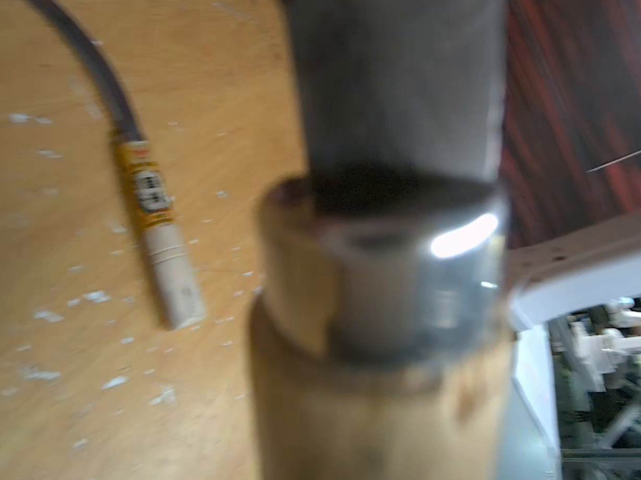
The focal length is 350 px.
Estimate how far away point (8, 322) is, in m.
0.18
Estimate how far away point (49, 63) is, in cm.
23.8
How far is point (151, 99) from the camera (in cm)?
28.8
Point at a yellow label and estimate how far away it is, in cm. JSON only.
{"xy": [143, 179], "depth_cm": 24.3}
